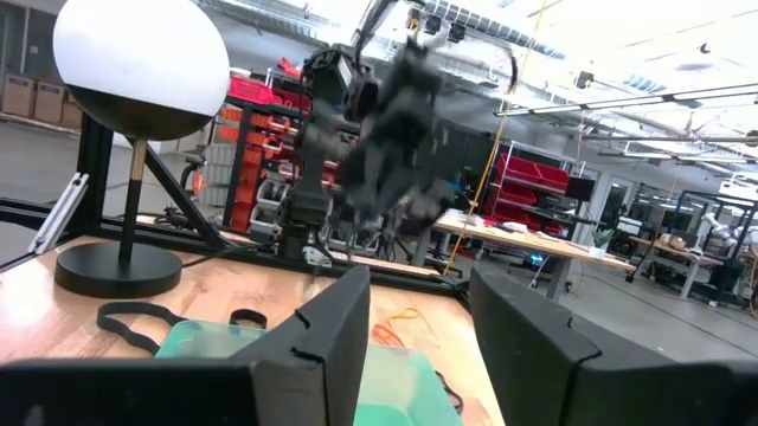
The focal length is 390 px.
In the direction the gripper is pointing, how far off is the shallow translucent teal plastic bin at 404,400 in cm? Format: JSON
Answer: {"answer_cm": 22.9}
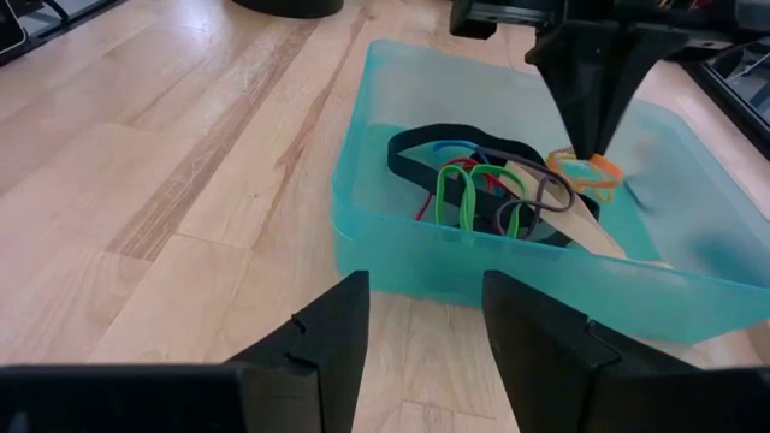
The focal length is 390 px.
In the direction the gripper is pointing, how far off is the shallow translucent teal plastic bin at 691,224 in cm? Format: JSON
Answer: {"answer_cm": 16.0}
